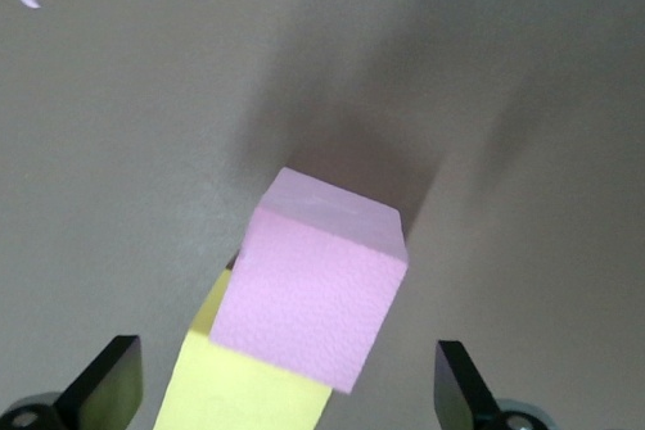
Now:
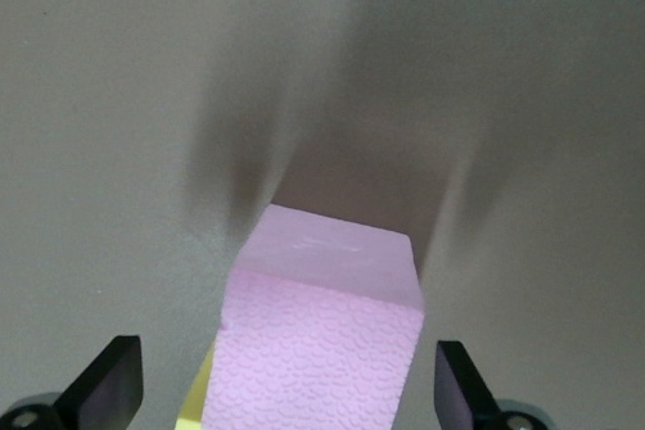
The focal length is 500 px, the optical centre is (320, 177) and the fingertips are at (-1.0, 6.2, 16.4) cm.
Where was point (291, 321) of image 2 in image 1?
[298, 258]
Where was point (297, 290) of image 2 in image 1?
[307, 233]
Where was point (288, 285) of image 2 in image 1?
[301, 228]
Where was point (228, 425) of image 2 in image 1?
[231, 340]
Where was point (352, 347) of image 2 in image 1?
[345, 286]
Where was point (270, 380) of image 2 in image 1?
[273, 306]
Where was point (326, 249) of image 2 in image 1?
[332, 208]
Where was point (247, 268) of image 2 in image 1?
[268, 209]
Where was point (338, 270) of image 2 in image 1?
[341, 224]
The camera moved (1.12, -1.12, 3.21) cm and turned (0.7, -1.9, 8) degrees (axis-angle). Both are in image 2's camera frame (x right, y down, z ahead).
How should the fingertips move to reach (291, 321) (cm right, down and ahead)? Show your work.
Same point in image 1: (298, 258)
Lens distortion: small
Corrected for the turn = (298, 258) rotated by (-0.7, 1.9, -8) degrees = (326, 265)
Disparity in y = 265 - 321 = -56 px
Pixels from centre = 265 - 177 = 88 px
Depth = (focal length · move down - pixels from centre · move ahead) / disparity = (500 · (-1.12) - 88 · 3.21) / (-56) = (-560 - 282.48) / (-56) = -842.48 / (-56) = 15.0 cm
Right of the camera = (x - centre x) · depth / focal length = (291 - 320) · 15.0 / 500 = -0.9 cm
Down from the camera = (y - centre y) · depth / focal length = (321 - 177) · 15.0 / 500 = 4.3 cm
From the fingertips = (right, down, depth) - fingertips = (-0.9, 4.3, 15.0) - (-1.0, 6.2, 16.4) = (0.1, -1.9, -1.4) cm
Would the fingertips close on that exact spot? no
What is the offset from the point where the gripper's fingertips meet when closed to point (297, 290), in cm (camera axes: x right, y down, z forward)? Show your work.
Same point in image 1: (307, 233)
Lens distortion: small
Corrected for the turn = (307, 233) rotated by (-0.7, 1.9, -8) degrees = (332, 239)
Disparity in y = 239 - 290 = -51 px
Pixels from centre = 239 - 177 = 62 px
Depth = (focal length · move down - pixels from centre · move ahead) / disparity = (500 · (-1.12) - 62 · 3.21) / (-51) = (-560 - 199.02) / (-51) = -759.02 / (-51) = 14.9 cm
Right of the camera = (x - centre x) · depth / focal length = (297 - 320) · 14.9 / 500 = -0.7 cm
Down from the camera = (y - centre y) · depth / focal length = (290 - 177) · 14.9 / 500 = 3.4 cm
From the fingertips = (right, down, depth) - fingertips = (-0.7, 3.4, 14.9) - (-1.0, 6.2, 16.4) = (0.3, -2.8, -1.5) cm
Would the fingertips close on that exact spot? no
